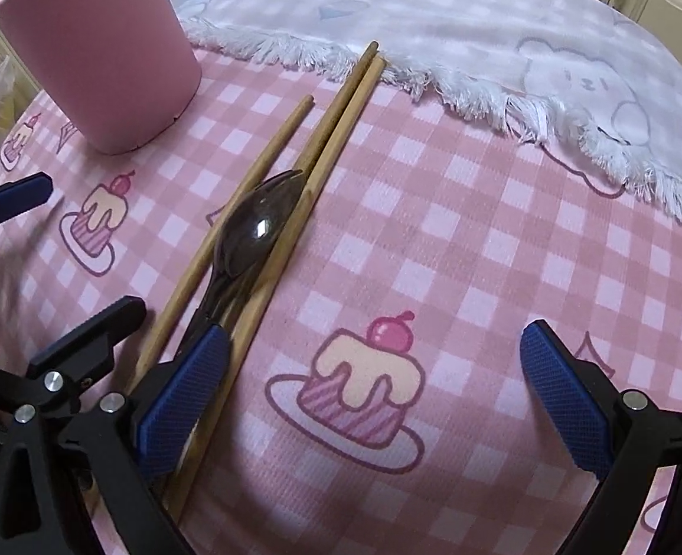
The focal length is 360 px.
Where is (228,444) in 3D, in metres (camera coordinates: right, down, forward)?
(-0.040, 0.060, 0.115)

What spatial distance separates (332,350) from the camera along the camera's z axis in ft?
0.40

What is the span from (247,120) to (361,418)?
13.6cm

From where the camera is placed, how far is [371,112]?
149 mm

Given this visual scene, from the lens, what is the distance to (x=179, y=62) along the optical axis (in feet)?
0.49

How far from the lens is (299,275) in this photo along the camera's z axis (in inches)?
5.14

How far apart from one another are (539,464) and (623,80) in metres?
0.20

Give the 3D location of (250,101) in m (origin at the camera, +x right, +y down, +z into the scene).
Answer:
(-0.046, -0.084, 0.160)

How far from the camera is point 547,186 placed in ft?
0.42

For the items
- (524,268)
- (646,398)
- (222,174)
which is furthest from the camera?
(222,174)

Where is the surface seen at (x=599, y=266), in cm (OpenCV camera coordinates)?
(9.8, -0.1, 11.5)

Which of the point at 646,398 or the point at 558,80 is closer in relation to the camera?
the point at 646,398

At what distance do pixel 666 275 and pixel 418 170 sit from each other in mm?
119

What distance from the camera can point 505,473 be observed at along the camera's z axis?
100mm

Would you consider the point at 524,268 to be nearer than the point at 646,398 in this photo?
No

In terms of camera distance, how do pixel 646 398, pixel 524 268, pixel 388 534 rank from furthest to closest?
pixel 524 268 > pixel 388 534 > pixel 646 398

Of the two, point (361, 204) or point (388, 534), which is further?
point (361, 204)

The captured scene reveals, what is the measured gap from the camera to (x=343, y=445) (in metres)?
0.11

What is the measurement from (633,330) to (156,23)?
24.3 cm

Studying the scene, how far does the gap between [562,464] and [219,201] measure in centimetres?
16.5

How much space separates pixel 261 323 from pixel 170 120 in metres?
0.12

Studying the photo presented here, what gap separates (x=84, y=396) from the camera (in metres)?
0.13

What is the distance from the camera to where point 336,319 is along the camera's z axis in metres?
0.12
